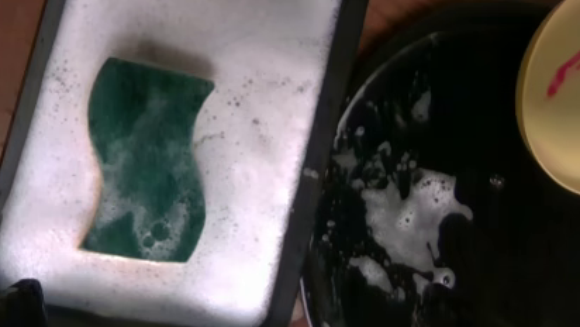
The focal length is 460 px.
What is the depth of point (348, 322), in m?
0.34
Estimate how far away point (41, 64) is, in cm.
27.0
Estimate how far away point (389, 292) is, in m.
0.34
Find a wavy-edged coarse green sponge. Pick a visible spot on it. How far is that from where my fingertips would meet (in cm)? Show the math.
Where the fingertips would meet: at (225, 305), depth ~ 9.5 cm
Wavy-edged coarse green sponge: at (148, 99), depth ~ 27.7 cm
Ahead = object depth - fingertip depth = 27.7 - 9.5 = 18.2 cm
Right of the fingertips ~ -4.8 cm
Down from the fingertips ~ -6.1 cm
Straight-line distance = sqrt(ahead**2 + right**2 + down**2) = sqrt(18.2**2 + (-4.8)**2 + (-6.1)**2) = 19.8 cm
